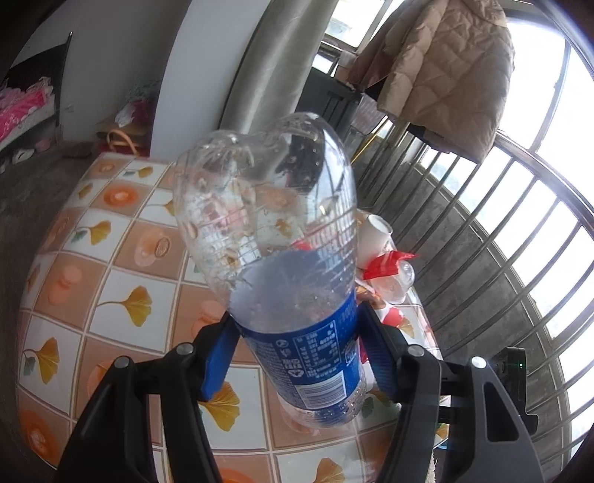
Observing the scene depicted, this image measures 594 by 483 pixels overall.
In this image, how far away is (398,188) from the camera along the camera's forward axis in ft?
4.389

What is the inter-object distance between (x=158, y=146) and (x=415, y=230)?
4.504 ft

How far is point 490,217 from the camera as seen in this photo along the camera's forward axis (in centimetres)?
73.7

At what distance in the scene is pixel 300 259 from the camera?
0.241ft

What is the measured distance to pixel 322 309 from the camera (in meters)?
0.080

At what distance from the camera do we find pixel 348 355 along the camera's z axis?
0.319 ft

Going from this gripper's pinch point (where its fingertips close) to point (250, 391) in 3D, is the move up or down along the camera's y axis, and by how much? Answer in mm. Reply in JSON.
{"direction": "down", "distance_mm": 106}

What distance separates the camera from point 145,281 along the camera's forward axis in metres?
0.227

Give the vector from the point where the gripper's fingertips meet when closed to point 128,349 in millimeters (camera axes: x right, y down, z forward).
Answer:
(-167, 64, 35)

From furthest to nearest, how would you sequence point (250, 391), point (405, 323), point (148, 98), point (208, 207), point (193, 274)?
point (148, 98)
point (405, 323)
point (193, 274)
point (250, 391)
point (208, 207)

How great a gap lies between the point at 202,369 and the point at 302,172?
0.077 metres

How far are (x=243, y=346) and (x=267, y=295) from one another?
7.15 inches

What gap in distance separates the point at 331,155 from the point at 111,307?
25.8 centimetres

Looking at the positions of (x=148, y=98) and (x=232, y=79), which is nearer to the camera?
(x=232, y=79)

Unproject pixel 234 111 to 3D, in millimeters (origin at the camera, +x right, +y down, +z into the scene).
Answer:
(-222, -493, 687)

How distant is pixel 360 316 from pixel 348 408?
0.221 feet

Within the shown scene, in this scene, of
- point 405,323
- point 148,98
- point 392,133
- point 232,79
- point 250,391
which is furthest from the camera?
point 392,133

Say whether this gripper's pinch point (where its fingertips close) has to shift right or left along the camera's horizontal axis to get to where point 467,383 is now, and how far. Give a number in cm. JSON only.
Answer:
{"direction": "right", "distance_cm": 6.4}

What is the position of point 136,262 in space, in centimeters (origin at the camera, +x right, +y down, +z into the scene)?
(-20.1, 1.6, 23.6)

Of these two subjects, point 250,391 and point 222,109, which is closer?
point 250,391

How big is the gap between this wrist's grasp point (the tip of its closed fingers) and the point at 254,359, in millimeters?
130

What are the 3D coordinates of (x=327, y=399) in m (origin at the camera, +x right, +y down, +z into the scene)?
(0.016, 0.080, 0.102)

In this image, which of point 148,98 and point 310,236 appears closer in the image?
point 310,236

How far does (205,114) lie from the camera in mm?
712

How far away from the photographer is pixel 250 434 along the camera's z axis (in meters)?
0.160

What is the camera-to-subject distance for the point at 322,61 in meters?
1.062

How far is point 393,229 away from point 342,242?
142.0cm
